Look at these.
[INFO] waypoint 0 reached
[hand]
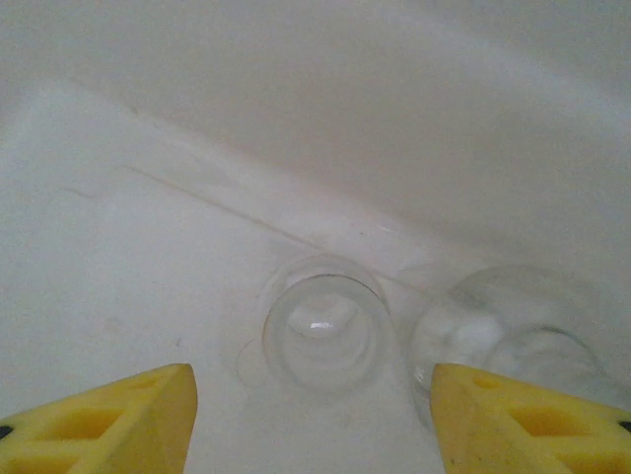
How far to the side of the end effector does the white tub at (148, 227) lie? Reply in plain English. About 7.5 cm left.
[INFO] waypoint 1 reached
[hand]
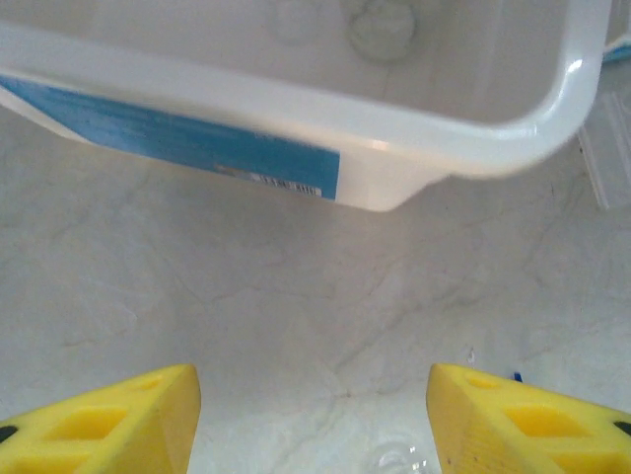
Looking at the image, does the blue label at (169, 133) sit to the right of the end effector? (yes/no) no
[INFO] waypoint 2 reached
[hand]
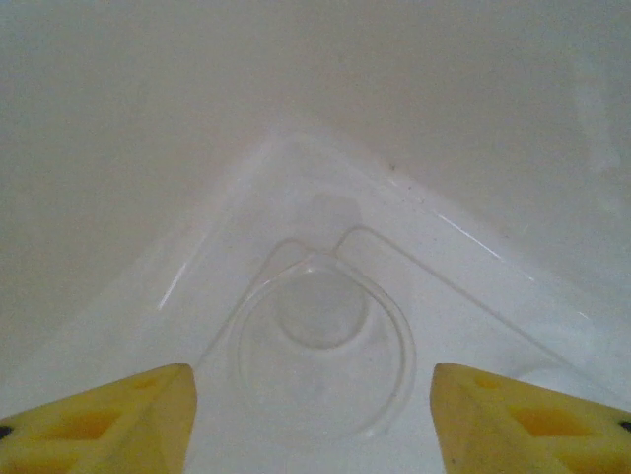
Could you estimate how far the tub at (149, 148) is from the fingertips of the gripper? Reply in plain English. I estimate 11.9 cm.
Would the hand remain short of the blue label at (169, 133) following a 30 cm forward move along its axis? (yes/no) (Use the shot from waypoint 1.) no
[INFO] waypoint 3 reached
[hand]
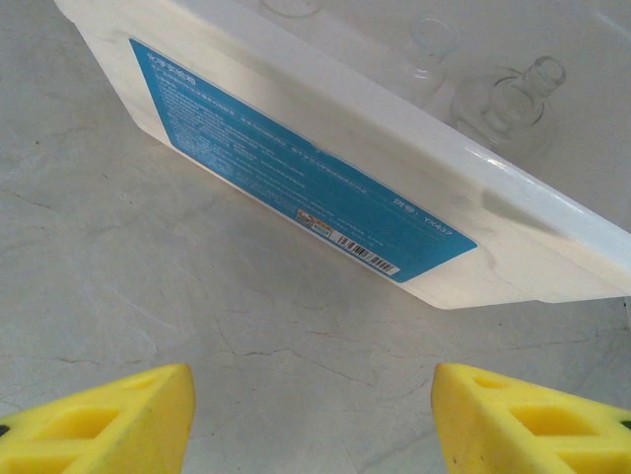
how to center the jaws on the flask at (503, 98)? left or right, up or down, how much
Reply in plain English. Jog 13.6 cm right and 4.2 cm up.
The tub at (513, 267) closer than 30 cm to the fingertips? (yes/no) yes
